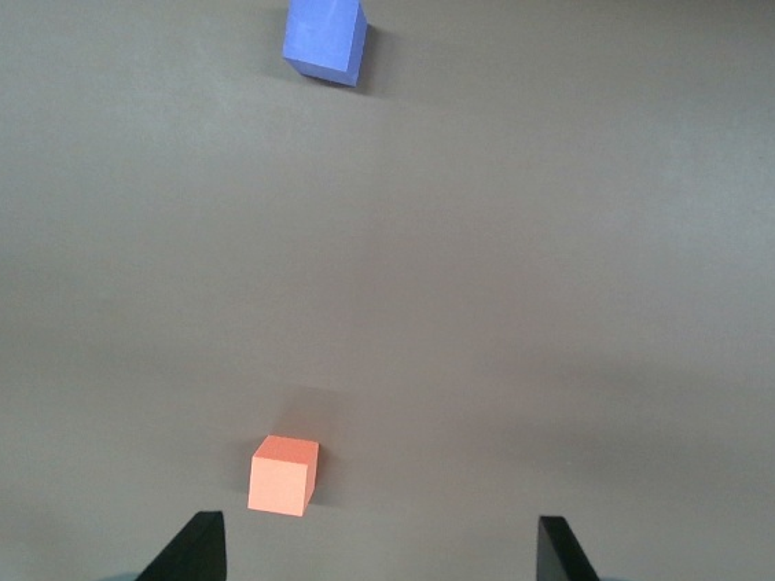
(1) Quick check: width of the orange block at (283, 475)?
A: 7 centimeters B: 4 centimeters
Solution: A
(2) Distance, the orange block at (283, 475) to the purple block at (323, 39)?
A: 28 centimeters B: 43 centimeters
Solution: B
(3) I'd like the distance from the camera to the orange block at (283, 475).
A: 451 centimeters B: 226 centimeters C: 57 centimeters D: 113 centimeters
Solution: C
